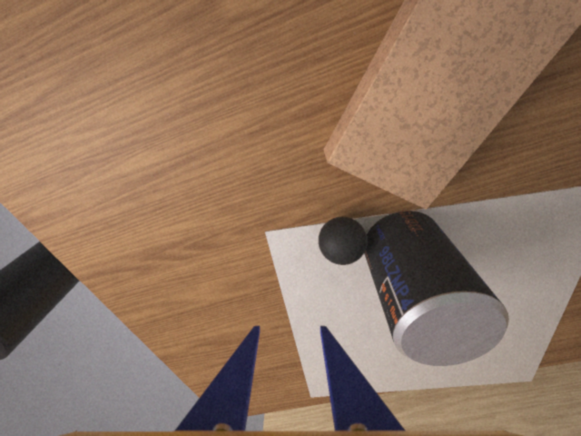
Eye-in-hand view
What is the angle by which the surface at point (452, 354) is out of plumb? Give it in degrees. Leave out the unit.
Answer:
90
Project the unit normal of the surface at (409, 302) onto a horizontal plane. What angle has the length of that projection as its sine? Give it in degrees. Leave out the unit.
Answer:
90
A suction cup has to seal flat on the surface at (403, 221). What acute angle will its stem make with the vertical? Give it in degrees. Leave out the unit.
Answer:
90
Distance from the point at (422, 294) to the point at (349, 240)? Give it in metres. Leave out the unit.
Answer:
0.07
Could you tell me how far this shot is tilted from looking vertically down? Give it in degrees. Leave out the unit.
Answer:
31
